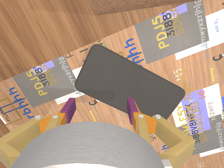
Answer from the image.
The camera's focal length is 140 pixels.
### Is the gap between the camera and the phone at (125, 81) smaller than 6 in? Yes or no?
no

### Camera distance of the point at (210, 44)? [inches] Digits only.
6.9

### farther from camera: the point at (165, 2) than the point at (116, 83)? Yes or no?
no

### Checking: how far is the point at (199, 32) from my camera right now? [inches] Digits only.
6.7

